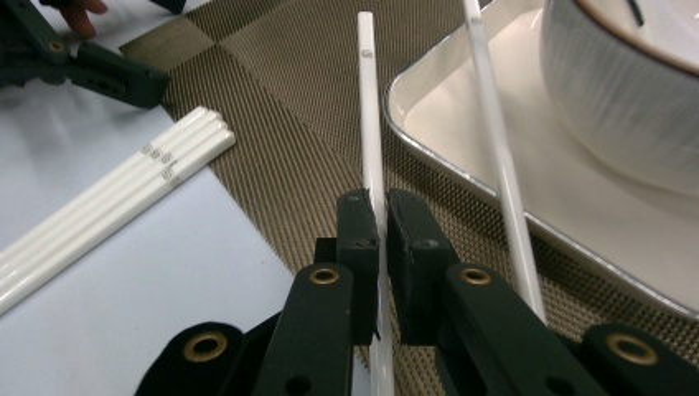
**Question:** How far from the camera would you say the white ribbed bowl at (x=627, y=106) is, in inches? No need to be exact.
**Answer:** Depth: 4 in.

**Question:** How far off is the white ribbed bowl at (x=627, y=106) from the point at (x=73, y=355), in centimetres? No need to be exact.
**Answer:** roughly 20 cm

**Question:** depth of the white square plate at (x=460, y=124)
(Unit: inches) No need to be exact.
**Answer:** The camera is 6 in from the white square plate at (x=460, y=124).

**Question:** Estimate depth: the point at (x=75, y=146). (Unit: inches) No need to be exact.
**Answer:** Looks like 7 in.

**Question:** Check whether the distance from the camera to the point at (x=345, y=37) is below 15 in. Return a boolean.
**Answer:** True

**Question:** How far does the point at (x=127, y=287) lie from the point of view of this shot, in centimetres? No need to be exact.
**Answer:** Approximately 14 cm.

